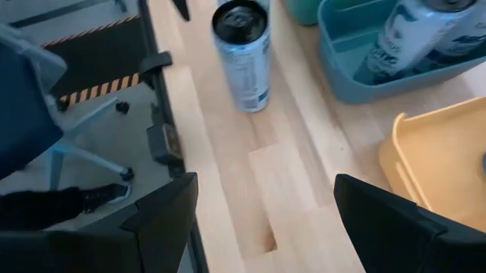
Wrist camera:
If only the silver-and-blue soda can at pixel (422,19) can be moved, which way, right or left, should it go in the camera image to line up with the gripper? -> left
Quick one: tapping the silver-and-blue soda can at pixel (422,19) to move it nearer the silver soda can at pixel (240,17). left or right side, as seen in the image? -> right
